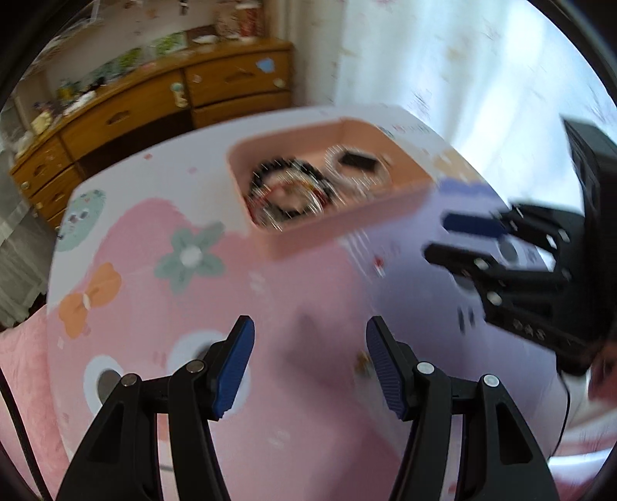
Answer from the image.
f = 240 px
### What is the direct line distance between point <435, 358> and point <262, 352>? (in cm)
Around 14.0 centimetres.

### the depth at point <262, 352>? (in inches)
The camera is 6.5 inches from point <262, 352>.

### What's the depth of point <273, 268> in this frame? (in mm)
The camera is 199 millimetres from point <273, 268>.

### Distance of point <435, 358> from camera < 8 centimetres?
no

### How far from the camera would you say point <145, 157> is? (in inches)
It's 11.0 inches away.

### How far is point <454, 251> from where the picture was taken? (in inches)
Approximately 5.5 inches.

